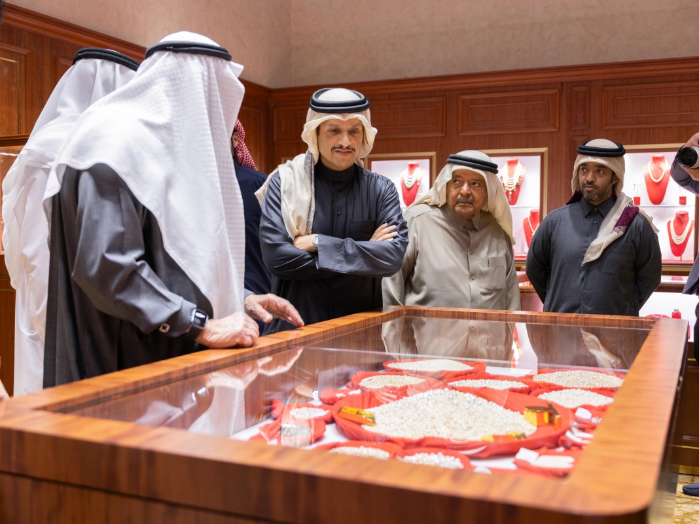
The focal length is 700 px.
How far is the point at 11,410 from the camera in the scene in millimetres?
1030

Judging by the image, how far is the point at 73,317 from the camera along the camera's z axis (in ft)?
5.45

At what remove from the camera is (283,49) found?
7679 millimetres

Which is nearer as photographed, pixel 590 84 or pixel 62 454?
pixel 62 454

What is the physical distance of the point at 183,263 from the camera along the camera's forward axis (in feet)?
5.36

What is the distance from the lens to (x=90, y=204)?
1.53 meters

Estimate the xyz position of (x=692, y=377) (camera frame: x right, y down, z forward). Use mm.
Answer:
(1931, 653, 3926)

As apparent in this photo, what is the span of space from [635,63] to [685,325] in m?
4.47

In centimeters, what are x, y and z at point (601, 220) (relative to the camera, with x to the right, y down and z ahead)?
(129, -21, 358)

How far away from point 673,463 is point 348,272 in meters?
1.25

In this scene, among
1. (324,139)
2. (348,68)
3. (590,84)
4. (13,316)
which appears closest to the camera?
(324,139)

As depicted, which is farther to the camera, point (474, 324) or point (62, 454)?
point (474, 324)

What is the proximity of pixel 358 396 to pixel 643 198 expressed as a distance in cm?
544

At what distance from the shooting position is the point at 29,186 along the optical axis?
7.42ft

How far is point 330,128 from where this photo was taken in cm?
271

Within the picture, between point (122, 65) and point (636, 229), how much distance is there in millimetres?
2515

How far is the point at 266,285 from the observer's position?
321cm

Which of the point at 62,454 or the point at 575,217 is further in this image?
the point at 575,217

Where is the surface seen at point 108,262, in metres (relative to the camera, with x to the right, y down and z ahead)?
(-0.51, 0.00, 1.49)

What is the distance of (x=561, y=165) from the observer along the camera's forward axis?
6.27 metres

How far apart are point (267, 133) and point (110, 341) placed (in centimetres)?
591

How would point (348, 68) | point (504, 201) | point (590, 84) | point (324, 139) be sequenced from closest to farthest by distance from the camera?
point (324, 139) → point (504, 201) → point (590, 84) → point (348, 68)

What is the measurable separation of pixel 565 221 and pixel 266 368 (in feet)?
8.36
